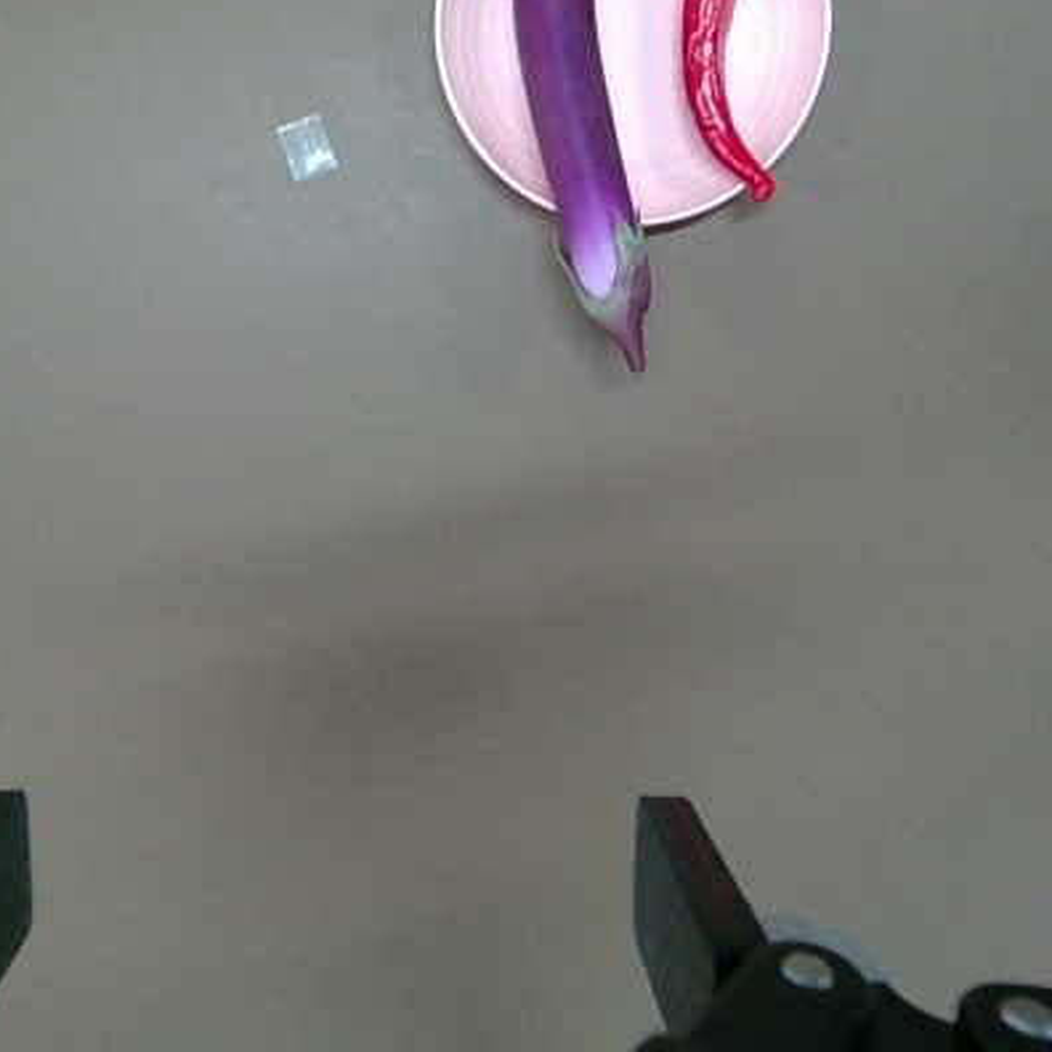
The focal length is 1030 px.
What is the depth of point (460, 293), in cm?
55.5
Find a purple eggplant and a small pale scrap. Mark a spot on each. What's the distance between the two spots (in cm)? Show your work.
Purple eggplant: pixel (601, 248), depth ≈ 48.4 cm
Small pale scrap: pixel (306, 147), depth ≈ 54.7 cm
Gap in the image plane ≈ 15.8 cm
Depth gap = 54.7 − 48.4 = 6.3 cm
Total distance = √(gap in the image plane² + depth gap²) = √(15.8² + 6.3²) = 17.0 cm
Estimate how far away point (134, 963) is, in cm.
60.5
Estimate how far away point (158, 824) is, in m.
0.59
